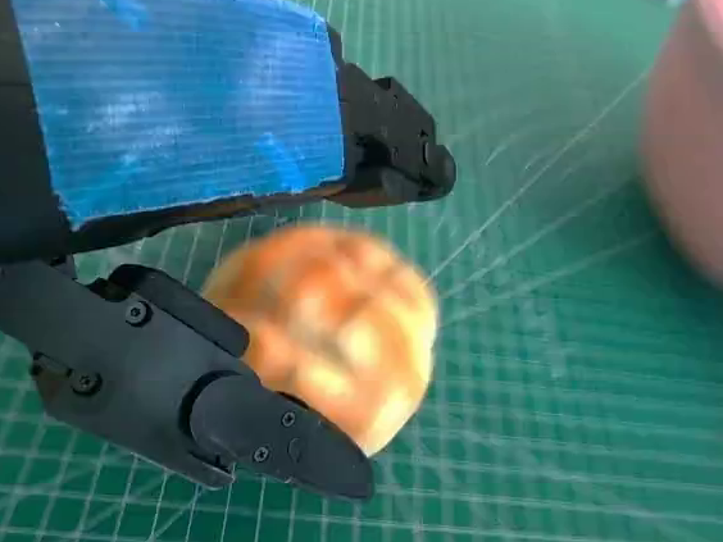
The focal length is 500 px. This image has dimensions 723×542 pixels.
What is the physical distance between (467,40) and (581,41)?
8.2cm

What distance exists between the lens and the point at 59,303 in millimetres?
69

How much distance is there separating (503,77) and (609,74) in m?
0.076

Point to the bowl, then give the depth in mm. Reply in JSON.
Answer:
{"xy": [712, 117], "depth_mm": 179}

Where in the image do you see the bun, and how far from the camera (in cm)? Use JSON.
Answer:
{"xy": [332, 327], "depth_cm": 12.5}

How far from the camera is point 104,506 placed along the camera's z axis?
0.440ft

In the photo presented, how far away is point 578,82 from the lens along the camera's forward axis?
290mm

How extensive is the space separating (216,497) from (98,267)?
8.7 cm

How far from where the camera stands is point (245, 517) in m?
0.141

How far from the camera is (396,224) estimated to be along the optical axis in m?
0.207

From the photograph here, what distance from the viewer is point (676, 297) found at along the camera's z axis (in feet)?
0.717

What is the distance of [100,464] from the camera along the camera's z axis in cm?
13.9

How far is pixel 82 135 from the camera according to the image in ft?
0.178

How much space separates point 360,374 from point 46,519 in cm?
9.2

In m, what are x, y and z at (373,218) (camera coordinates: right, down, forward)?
(0.005, -0.022, 0.206)

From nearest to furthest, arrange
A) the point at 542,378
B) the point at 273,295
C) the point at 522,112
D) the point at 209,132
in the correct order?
1. the point at 209,132
2. the point at 273,295
3. the point at 542,378
4. the point at 522,112

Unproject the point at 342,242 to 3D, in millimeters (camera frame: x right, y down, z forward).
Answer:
(-6, -8, 148)

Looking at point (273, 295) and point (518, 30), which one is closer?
point (273, 295)

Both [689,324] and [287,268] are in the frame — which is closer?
[287,268]
